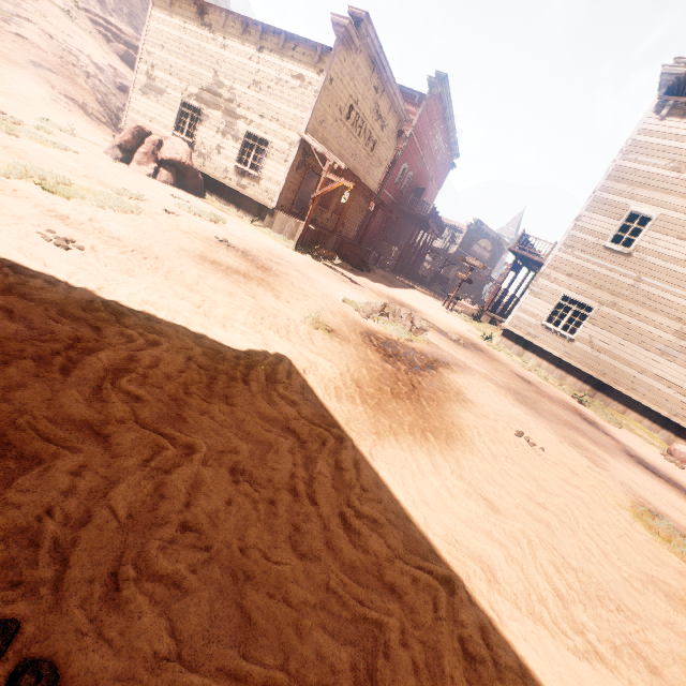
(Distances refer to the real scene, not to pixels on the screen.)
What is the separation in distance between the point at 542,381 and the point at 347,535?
42.3 ft

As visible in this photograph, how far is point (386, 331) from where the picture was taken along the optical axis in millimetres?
7879

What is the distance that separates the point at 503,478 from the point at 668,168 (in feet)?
52.6

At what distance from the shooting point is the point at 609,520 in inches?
170

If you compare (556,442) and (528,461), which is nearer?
(528,461)

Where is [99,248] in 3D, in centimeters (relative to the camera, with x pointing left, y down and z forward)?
(333, -130, 469)

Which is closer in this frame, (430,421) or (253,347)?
(253,347)

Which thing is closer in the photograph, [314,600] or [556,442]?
[314,600]

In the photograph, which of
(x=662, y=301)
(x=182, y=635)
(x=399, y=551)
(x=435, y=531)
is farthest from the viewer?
(x=662, y=301)

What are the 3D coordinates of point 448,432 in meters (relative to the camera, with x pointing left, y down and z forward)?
(-1.41, 1.19, 4.57)

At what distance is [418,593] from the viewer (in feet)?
7.02

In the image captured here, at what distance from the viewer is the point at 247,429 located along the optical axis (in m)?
2.78

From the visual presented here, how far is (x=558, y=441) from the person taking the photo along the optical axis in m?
6.48

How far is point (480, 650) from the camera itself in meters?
1.97

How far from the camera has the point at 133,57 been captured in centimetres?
3375

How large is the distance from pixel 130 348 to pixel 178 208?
8897 mm

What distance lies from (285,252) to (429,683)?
11.8 meters

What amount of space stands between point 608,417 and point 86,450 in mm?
14041

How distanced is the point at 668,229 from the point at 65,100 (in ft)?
99.7

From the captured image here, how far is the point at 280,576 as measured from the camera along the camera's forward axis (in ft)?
5.99

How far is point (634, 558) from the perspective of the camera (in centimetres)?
379

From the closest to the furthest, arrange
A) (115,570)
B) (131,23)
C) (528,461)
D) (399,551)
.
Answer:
(115,570), (399,551), (528,461), (131,23)

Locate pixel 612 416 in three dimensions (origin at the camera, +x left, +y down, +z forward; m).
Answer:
(-9.50, 2.59, 12.09)
